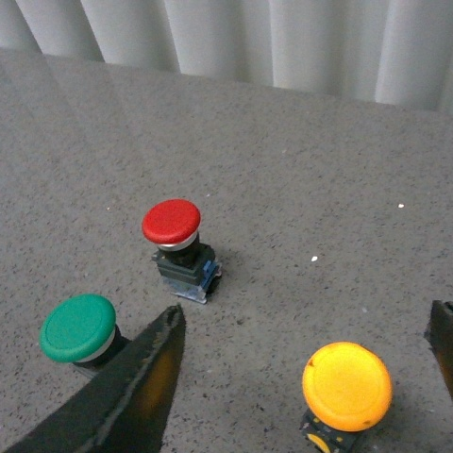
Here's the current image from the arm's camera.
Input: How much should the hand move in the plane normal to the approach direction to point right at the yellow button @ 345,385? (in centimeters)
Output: Right: 2.8 centimeters, then down: 7.1 centimeters
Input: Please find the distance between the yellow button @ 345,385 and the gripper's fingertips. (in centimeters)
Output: Approx. 8.2 centimeters
